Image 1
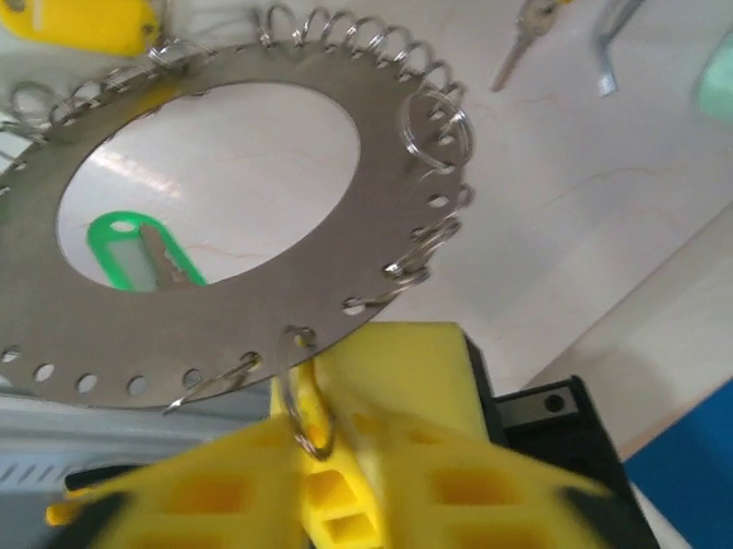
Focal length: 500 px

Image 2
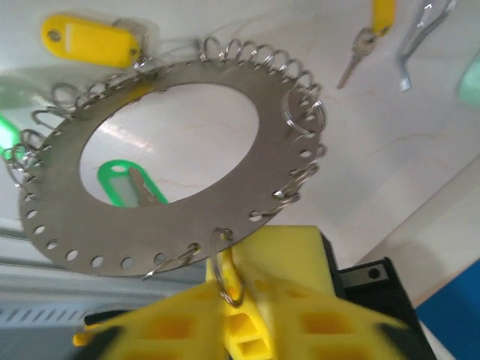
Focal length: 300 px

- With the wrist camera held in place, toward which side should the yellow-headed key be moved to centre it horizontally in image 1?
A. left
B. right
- B
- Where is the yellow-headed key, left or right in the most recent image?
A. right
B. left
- B
